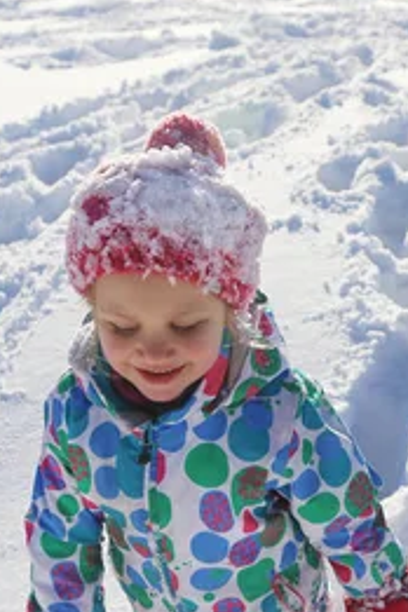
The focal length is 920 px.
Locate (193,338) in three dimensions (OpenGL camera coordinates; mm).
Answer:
(-15, -49, -1348)

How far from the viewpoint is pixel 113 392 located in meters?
1.43

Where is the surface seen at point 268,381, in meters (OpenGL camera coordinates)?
(0.10, -0.12, -1.45)

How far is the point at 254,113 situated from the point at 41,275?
2252mm

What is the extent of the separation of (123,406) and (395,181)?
3104mm

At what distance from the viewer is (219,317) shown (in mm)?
1378

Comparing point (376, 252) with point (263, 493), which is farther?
point (376, 252)

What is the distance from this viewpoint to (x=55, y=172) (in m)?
4.89

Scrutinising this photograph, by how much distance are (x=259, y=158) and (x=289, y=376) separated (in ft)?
11.1

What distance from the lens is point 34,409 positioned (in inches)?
117

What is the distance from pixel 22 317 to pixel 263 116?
2.51 m

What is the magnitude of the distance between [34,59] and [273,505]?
6150 millimetres

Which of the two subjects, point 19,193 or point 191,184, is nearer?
point 191,184

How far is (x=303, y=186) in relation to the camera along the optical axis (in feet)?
14.1

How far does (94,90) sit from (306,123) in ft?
5.28

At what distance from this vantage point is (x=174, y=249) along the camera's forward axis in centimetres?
130

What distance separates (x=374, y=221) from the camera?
3941 millimetres

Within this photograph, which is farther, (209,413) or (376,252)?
(376,252)

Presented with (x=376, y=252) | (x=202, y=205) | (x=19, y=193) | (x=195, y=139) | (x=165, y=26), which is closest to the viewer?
(x=202, y=205)

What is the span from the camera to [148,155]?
1.40 meters

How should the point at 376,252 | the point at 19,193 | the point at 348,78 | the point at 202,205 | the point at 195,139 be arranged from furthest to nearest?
the point at 348,78, the point at 19,193, the point at 376,252, the point at 195,139, the point at 202,205

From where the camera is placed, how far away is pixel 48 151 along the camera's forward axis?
5.02 meters

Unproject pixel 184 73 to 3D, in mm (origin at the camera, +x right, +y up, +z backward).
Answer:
(-130, 1545, -6368)
